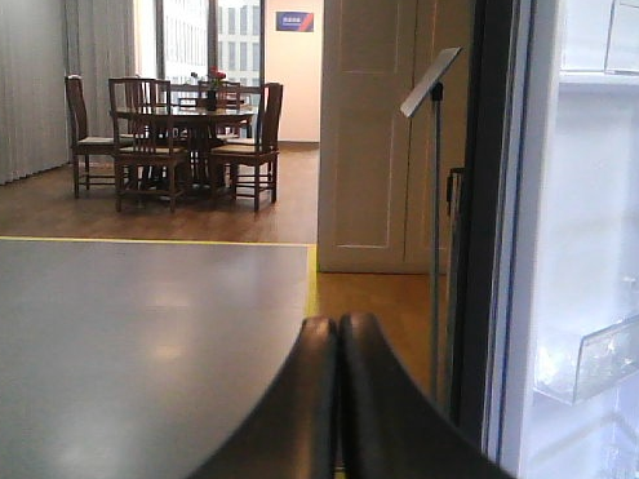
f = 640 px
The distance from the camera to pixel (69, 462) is 1.9 meters.
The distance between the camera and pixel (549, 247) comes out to 0.8 meters.
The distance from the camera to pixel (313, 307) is 3.1 meters.
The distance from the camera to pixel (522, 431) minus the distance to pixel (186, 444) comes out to -1.2 meters.
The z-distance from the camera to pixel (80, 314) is 3.0 meters.
